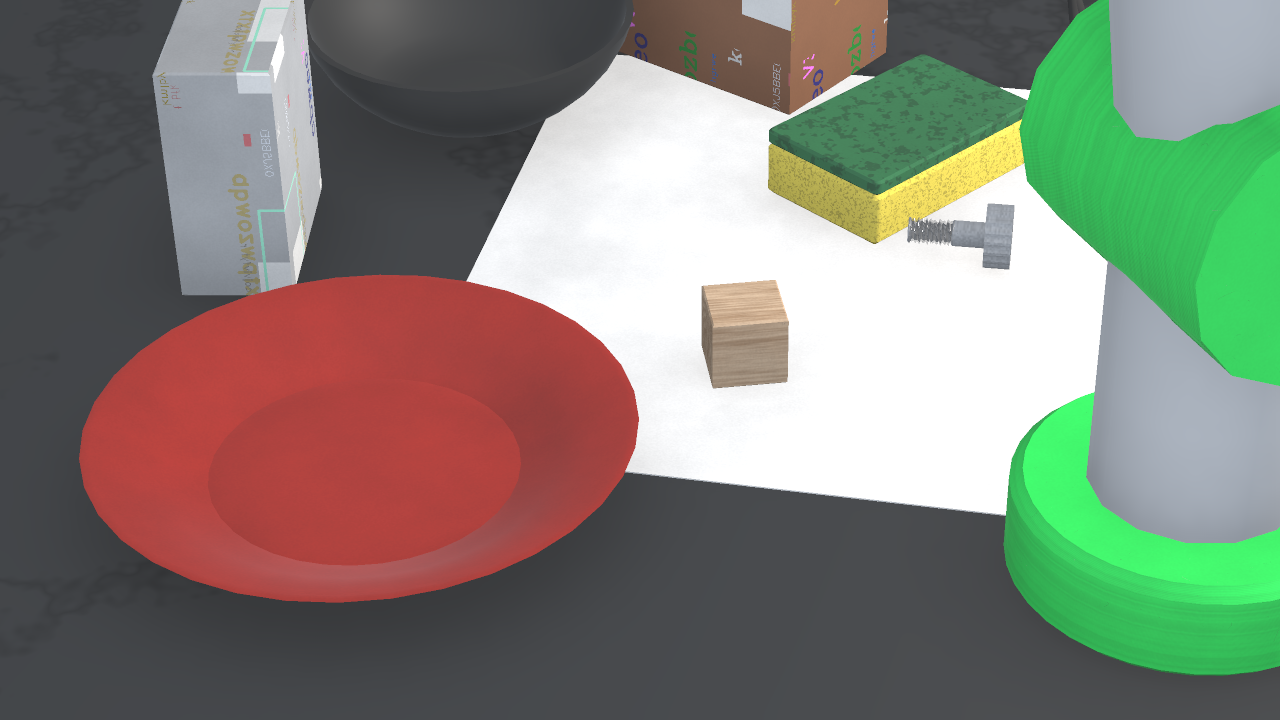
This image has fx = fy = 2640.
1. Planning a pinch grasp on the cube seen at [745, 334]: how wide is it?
3.0cm
